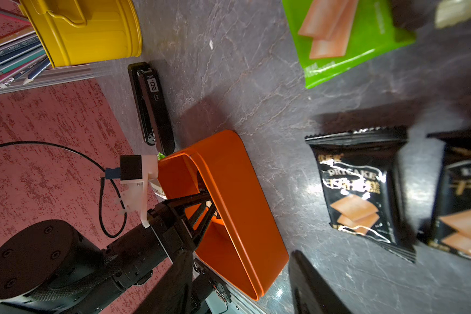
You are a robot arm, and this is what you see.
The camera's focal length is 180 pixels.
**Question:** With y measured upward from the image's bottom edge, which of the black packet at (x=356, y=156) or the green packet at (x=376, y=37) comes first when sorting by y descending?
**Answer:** The green packet

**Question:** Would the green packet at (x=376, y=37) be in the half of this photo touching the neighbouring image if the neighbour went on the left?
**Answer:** No

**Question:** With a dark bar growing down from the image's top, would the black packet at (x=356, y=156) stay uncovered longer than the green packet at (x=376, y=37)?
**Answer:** Yes

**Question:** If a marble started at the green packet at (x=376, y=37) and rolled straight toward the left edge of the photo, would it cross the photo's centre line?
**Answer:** Yes

